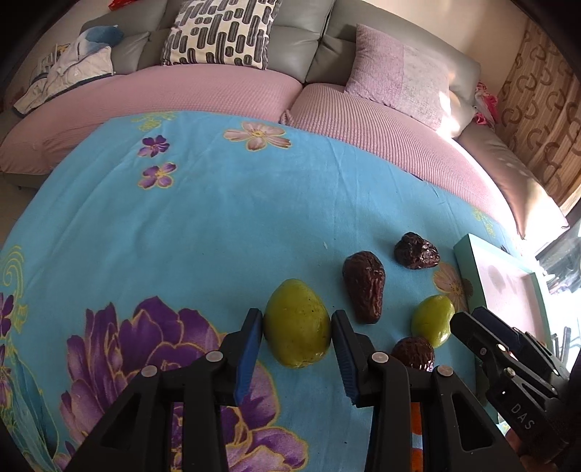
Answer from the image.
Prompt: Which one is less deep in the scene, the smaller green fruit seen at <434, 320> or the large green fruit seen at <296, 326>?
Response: The large green fruit

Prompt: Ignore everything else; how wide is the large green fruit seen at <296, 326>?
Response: Around 3.6 cm

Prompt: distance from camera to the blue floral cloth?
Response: Around 17.4 cm

